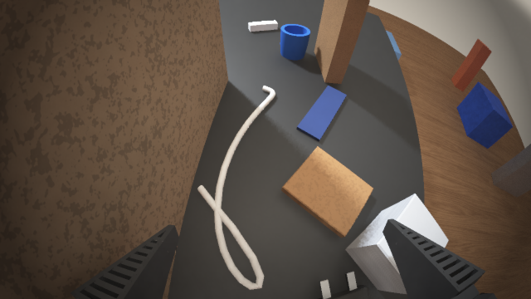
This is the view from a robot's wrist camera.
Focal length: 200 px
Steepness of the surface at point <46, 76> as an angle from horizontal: 90°
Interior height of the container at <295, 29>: 0.04 m
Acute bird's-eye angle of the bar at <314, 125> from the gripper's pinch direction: 55°
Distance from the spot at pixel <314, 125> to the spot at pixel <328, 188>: 0.07 m
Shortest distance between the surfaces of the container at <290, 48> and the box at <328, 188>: 0.15 m
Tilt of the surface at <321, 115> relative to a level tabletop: 0°
